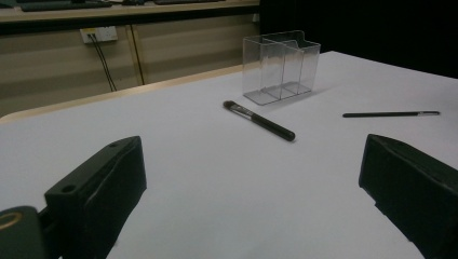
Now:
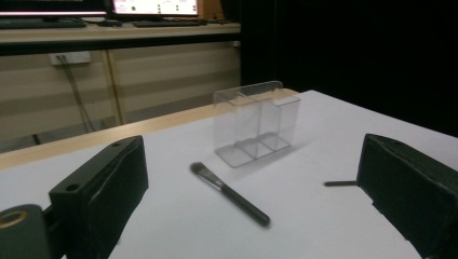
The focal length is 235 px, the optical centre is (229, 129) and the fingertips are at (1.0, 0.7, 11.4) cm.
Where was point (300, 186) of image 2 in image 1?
[321, 117]
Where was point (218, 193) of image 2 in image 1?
[249, 121]
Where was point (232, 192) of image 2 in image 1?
[261, 118]
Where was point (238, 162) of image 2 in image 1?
[264, 101]
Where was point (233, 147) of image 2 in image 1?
[260, 91]
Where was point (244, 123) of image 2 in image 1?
[269, 74]
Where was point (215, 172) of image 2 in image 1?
[245, 106]
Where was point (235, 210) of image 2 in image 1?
[264, 131]
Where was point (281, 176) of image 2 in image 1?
[303, 111]
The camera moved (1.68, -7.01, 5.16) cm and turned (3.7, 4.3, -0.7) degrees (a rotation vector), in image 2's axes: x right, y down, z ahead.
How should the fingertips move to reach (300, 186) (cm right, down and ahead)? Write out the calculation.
Same point in image 1: (321, 117)
Lens distortion: small
Without the rotation = (321, 117) rotated by (-3.7, -4.3, 0.7) degrees = (301, 133)
Shift in y = 133 - 186 = -53 px
Pixels from centre = 133 - 129 = 4 px
Depth = (focal length * move down - pixels from centre * move ahead) / shift = (235 * (-7.01) - 4 * 5.16) / (-53) = (-1647.35 - 20.64) / (-53) = -1667.99 / (-53) = 31.5 cm
Right of the camera = (x - centre x) * depth / focal length = (300 - 229) * 31.5 / 235 = 9.5 cm
Down from the camera = (y - centre y) * depth / focal length = (186 - 129) * 31.5 / 235 = 7.6 cm
From the fingertips = (right, down, depth) - fingertips = (9.5, 7.6, 31.5) - (1.0, 0.7, 11.4) = (8.5, 6.9, 20.1) cm
If I closed now, would that point be between the fingertips? no
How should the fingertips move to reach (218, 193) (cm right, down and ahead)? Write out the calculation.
Same point in image 1: (249, 121)
Lens distortion: small
Without the rotation = (249, 121) rotated by (-3.7, -4.3, 0.7) degrees = (231, 136)
Shift in y = 136 - 193 = -57 px
Pixels from centre = 136 - 129 = 7 px
Depth = (focal length * move down - pixels from centre * move ahead) / shift = (235 * (-7.01) - 7 * 5.16) / (-57) = (-1647.35 - 36.12) / (-57) = -1683.47 / (-57) = 29.5 cm
Right of the camera = (x - centre x) * depth / focal length = (218 - 229) * 29.5 / 235 = -1.4 cm
Down from the camera = (y - centre y) * depth / focal length = (193 - 129) * 29.5 / 235 = 8.0 cm
From the fingertips = (right, down, depth) - fingertips = (-1.4, 8.0, 29.5) - (1.0, 0.7, 11.4) = (-2.4, 7.3, 18.1) cm
If I closed now, would that point be between the fingertips? no
